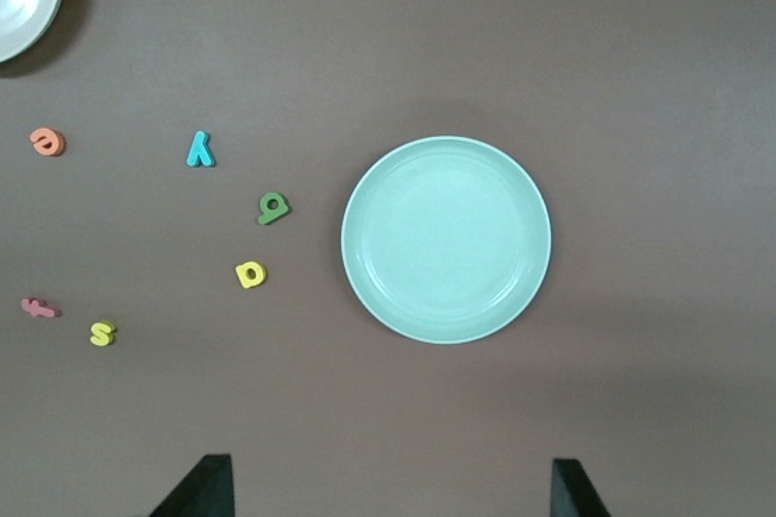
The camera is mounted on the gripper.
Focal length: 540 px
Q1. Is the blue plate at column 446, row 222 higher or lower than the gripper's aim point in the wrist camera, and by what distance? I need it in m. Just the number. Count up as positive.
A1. 0.066

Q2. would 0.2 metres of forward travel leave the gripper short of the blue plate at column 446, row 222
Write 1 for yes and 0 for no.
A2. 1

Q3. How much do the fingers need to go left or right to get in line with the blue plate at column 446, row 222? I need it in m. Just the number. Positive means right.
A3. 0.028

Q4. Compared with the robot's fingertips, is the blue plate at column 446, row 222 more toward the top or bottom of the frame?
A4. top

